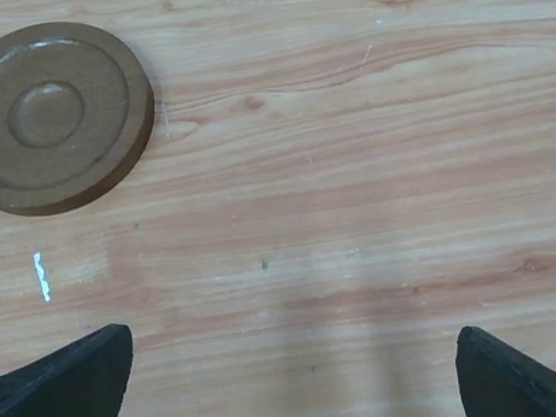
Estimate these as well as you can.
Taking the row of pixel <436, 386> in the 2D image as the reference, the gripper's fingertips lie above it.
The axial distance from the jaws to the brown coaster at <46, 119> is 6 in.
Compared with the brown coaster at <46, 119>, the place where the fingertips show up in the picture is lower.
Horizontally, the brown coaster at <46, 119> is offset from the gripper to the left.
